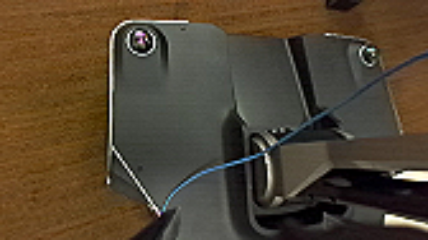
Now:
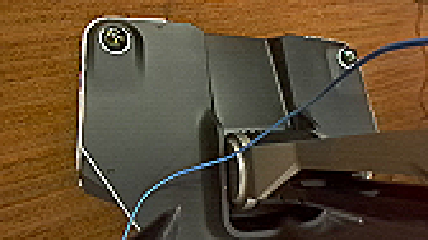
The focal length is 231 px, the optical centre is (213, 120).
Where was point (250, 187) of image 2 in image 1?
[278, 186]
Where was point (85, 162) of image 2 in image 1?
[115, 160]
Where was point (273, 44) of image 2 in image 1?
[294, 44]
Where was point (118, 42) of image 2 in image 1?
[144, 44]
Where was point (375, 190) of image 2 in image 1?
[408, 188]
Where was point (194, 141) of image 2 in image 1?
[219, 140]
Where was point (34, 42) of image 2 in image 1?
[62, 46]
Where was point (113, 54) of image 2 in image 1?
[139, 57]
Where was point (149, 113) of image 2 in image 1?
[174, 113]
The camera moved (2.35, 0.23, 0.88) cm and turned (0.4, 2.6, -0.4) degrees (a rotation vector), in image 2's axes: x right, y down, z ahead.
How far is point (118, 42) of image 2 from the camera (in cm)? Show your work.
Match in image 1: (144, 44)
Lens distortion: small
With the camera's turn undone = (144, 44) rotated by (-0.4, -2.6, 0.4) degrees = (133, 44)
Parallax in x = 133 - 118 = 15 px
Pixels from centre = 133 - 213 = -80 px
Depth = (focal length · move right - pixels from centre · move ahead) / parallax = (231 · 2.35 - (-80) · 0.88) / 15 = (542.85 - (-70.4)) / 15 = 613.25 / 15 = 40.9 cm
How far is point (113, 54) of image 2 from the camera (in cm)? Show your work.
Match in image 1: (139, 57)
Lens distortion: small
With the camera's turn undone = (139, 57) rotated by (-0.4, -2.6, 0.4) degrees = (128, 57)
Parallax in x = 128 - 113 = 15 px
Pixels from centre = 128 - 213 = -85 px
Depth = (focal length · move right - pixels from centre · move ahead) / parallax = (231 · 2.35 - (-85) · 0.88) / 15 = (542.85 - (-74.8)) / 15 = 617.65 / 15 = 41.2 cm
